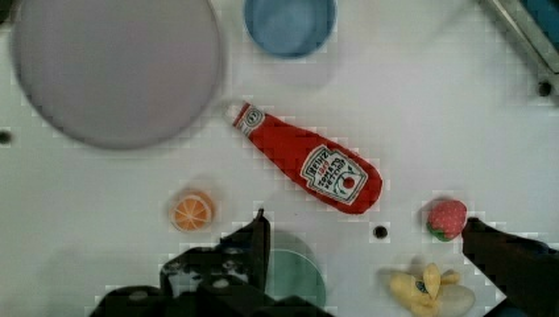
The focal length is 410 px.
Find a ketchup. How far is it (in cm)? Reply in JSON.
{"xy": [321, 165], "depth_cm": 47.0}
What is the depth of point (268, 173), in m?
0.528
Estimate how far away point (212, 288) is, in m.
0.099
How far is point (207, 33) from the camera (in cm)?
48.4
